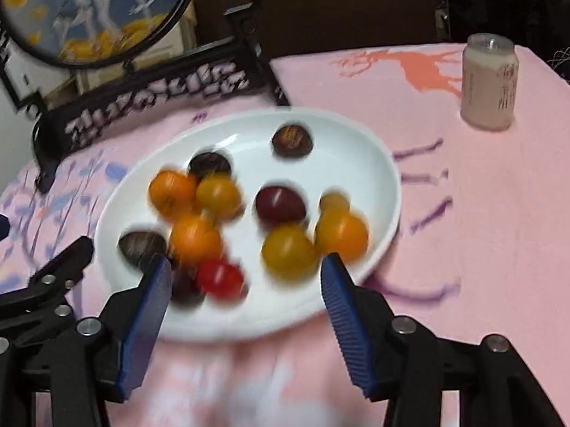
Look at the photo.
Swinging the camera to the left, is the orange at [193, 239] lost from view earlier or later than the middle of the current shot?
later
If air were blown at the orange at [193, 239] from the outside inward toward the photo's middle, which way would the orange at [193, 239] be pushed, right or left?
right
